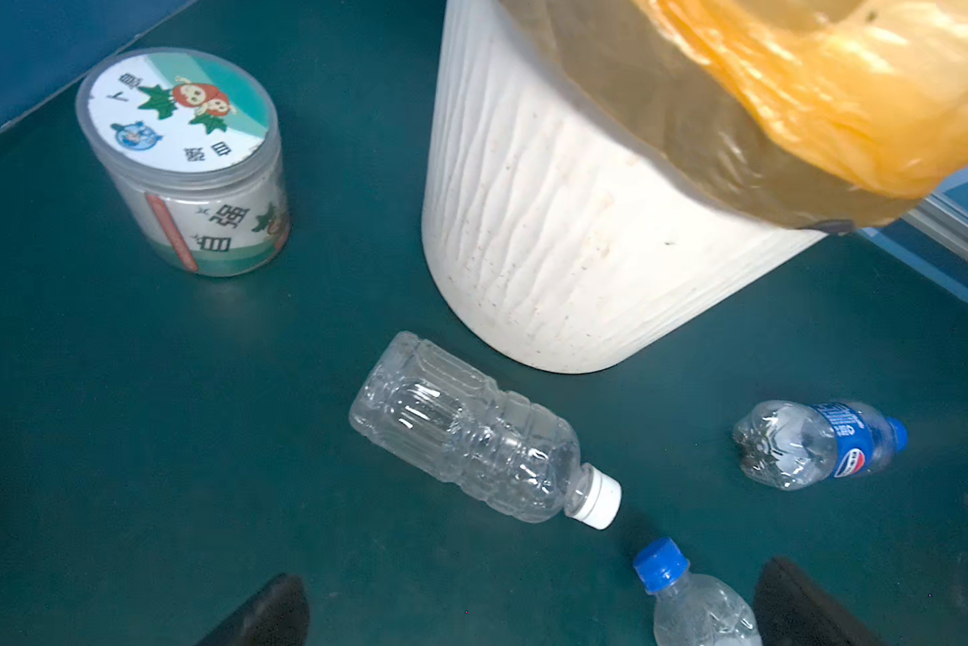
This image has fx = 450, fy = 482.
If the image is covered over from the bottom upward, is the white cap located at (596, 513) hidden before the jar lid?

Yes.

Suppose the picture is spun 180°: on which side of the jar lid does the white cap located at (596, 513) land, right or left?

Left.

For a vector drawn from the jar lid to the white cap located at (596, 513) in image coordinates, does its horizontal component point right or left?

Right.

Suppose a lens blur is added that grows stronger with distance from the camera. Which of the blue-capped bottle located at (805, 444) or the jar lid would be more blurred?

The blue-capped bottle.

Scanning this photo from bottom to top, which of the white cap located at (596, 513) or the jar lid do you reach last?

The jar lid.

